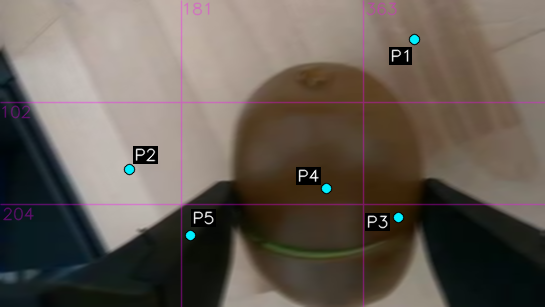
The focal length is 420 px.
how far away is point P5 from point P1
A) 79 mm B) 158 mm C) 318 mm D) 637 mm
A)
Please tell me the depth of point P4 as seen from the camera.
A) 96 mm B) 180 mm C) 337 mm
A)
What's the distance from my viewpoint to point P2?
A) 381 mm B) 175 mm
B)
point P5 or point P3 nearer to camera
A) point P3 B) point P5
B)
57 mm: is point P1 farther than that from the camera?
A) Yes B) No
A)
